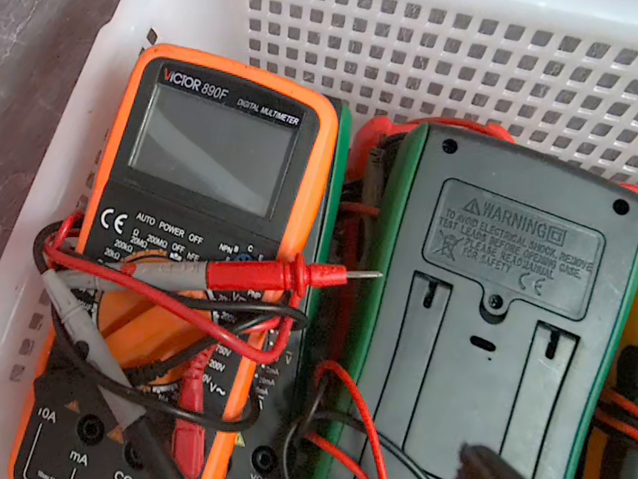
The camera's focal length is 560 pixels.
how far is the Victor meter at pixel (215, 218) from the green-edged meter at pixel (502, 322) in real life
They're about 4.2 inches apart.
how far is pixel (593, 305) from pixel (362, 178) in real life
They're about 3.7 inches apart.
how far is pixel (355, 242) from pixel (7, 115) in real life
They're about 9.7 inches apart.
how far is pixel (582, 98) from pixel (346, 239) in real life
They're about 4.9 inches apart.
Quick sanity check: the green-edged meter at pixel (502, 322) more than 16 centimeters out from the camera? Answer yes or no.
Yes
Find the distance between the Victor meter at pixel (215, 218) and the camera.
Approximately 7.9 inches.
